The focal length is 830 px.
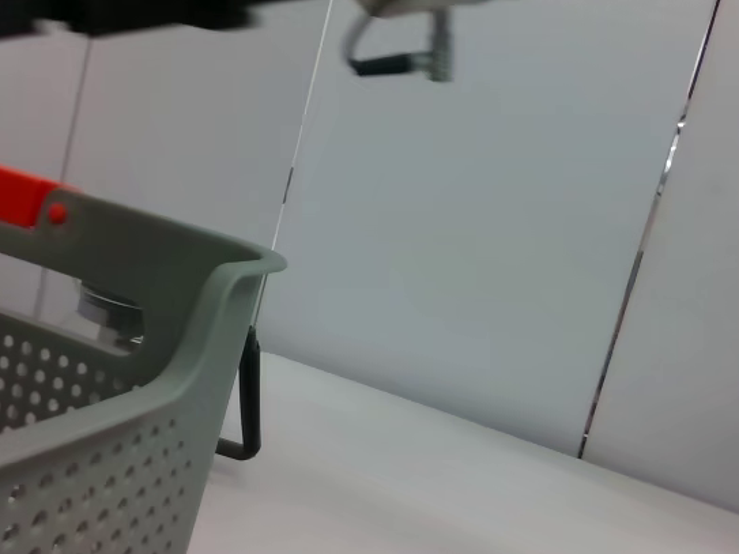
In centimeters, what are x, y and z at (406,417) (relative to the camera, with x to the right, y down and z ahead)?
(3.6, 13.9, 81.9)

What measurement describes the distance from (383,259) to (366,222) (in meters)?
0.045

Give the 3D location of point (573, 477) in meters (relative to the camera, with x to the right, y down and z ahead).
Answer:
(0.188, 0.184, 0.765)

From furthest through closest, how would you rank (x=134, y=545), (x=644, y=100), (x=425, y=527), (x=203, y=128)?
(x=203, y=128) > (x=644, y=100) > (x=425, y=527) > (x=134, y=545)

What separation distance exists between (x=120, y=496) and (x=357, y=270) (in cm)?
67.1

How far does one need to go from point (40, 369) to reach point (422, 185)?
565 millimetres

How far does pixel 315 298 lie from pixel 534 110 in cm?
31.3

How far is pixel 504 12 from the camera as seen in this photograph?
845 mm

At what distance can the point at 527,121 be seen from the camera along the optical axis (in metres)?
0.843

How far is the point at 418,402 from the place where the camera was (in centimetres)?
89.3

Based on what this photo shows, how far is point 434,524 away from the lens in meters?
0.585

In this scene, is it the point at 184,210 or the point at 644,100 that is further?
the point at 184,210

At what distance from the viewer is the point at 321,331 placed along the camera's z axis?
0.930 metres

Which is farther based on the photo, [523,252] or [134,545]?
[523,252]

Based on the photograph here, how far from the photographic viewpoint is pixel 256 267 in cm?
28.3

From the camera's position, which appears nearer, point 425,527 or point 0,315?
point 0,315

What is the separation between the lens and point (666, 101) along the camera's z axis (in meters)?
0.797

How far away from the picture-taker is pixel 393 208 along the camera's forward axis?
35.25 inches

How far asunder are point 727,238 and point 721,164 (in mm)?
71

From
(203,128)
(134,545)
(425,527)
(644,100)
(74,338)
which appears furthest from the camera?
(203,128)

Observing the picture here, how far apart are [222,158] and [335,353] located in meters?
0.261

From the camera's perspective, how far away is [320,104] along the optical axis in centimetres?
91.7

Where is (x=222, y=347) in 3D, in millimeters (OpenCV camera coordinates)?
(-50, 24, 283)
